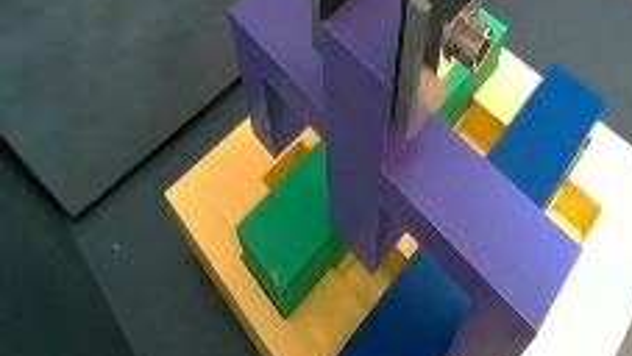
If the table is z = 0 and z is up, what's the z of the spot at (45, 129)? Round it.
About 4 cm.
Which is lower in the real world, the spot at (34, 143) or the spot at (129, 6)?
The spot at (34, 143).
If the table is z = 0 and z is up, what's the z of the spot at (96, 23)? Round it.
About 7 cm.
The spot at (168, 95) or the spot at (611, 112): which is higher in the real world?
The spot at (168, 95).
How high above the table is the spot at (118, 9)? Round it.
About 7 cm.
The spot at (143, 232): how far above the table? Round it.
About 0 cm.
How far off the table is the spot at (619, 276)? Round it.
About 5 cm.
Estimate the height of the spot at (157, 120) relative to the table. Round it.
About 2 cm.
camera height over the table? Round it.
About 28 cm.
